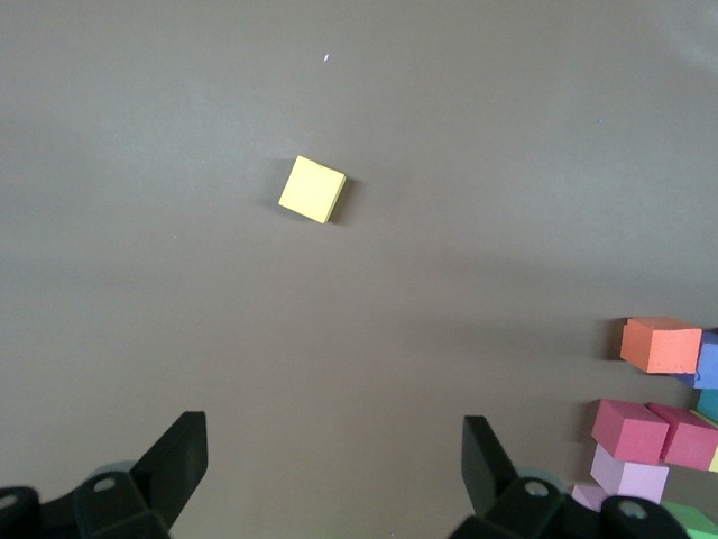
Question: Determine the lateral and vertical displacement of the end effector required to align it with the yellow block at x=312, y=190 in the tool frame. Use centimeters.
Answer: left 5.0 centimeters, up 13.0 centimeters

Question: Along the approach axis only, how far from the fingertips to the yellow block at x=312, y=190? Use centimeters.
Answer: 36.6 centimeters

